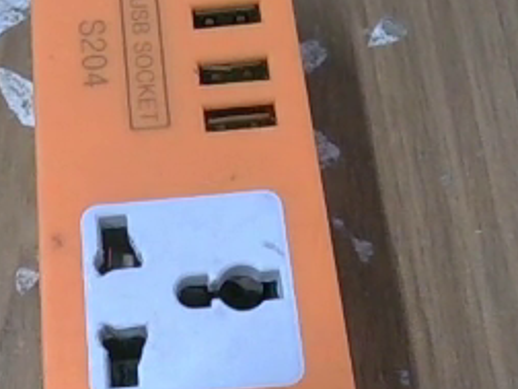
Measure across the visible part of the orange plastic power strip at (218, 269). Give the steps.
Physical span ≈ 4.8 cm
Endpoints: (42, 296), (331, 252)
Span in the image = sqrt((331 - 42)^2 + (296 - 252)^2) = 292 px
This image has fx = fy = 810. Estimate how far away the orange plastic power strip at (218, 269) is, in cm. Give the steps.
Distance from the camera = focal length * physical span / span in the image = 810 * 4.8 / 292 = 13.3 cm
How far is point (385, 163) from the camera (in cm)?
17.0
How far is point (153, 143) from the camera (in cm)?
13.9
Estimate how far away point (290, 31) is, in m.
0.145
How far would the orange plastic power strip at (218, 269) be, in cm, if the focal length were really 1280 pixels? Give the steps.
Distance from the camera = focal length * physical span / span in the image = 1280 * 4.8 / 292 = 21.0 cm
